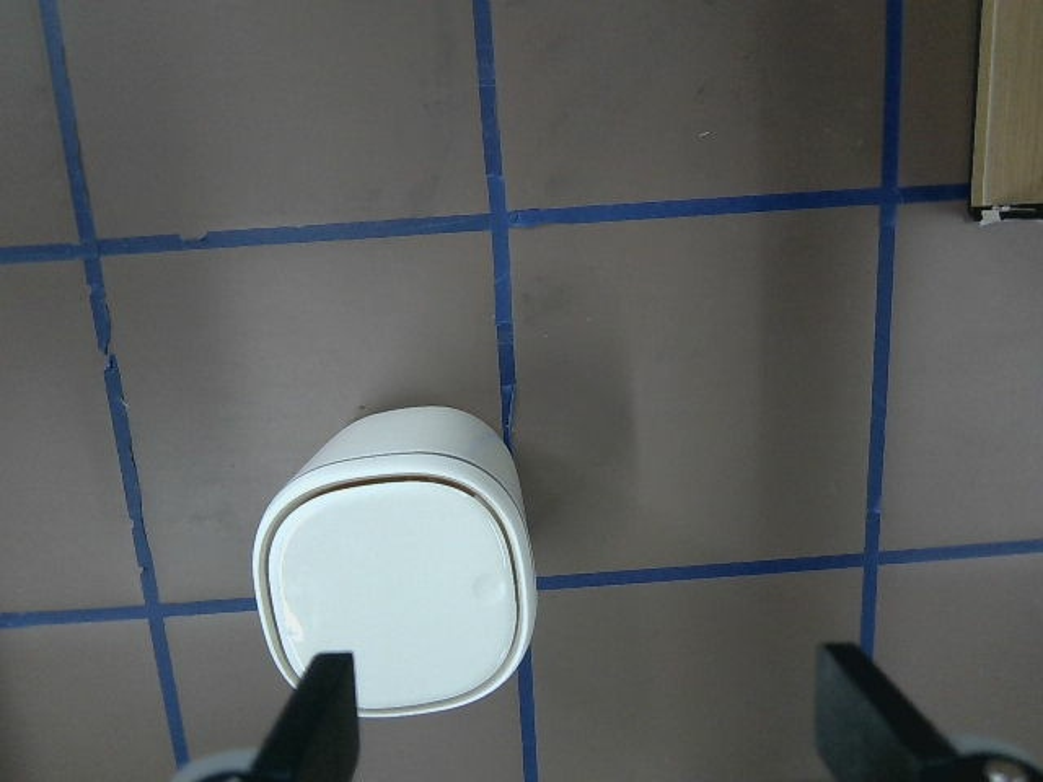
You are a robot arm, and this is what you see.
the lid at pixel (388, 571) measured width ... 11.3 centimeters.
